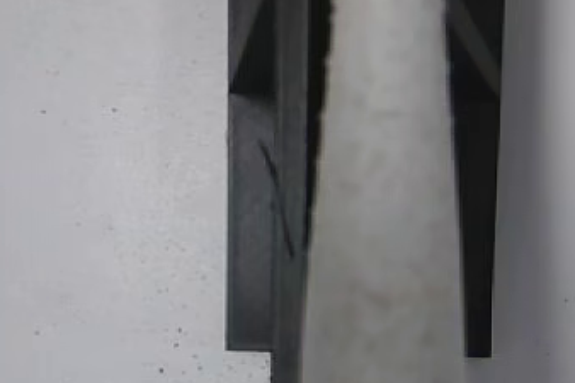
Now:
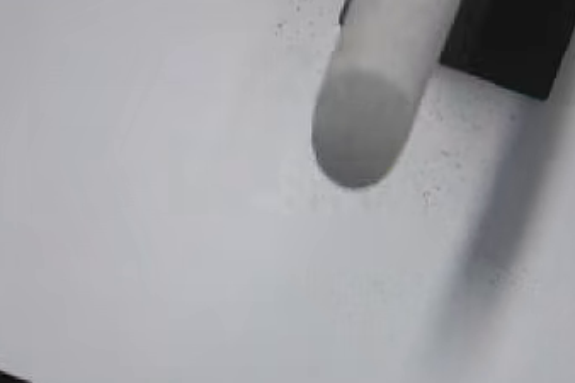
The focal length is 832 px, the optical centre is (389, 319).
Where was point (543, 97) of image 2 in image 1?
[486, 359]
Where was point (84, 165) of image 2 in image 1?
out of view
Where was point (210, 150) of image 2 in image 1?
out of view
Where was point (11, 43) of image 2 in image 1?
out of view
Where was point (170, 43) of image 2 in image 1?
out of view
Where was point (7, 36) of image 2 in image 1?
out of view
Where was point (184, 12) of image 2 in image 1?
out of view
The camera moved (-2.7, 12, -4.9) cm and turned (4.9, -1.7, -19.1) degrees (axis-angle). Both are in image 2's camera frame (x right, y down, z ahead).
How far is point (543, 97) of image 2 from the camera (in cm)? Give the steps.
Match in image 1: (486, 359)
Lens distortion: small
With the camera's turn undone = (486, 359) rotated by (-4.9, 1.7, 19.1) degrees = (481, 464)
Parallax in y = 464 - 97 = 367 px
Pixels from centre = 464 - 319 = 145 px
Depth = (focal length · move down - pixels from centre · move ahead) / parallax = (832 · 12 - 145 · (-4.9)) / 367 = (9984 - (-710.5)) / 367 = 10694.5 / 367 = 29.1 cm
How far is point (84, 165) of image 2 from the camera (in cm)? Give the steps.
Match in image 1: out of view, so can't triangulate
Estimated depth ≈ 30.3 cm
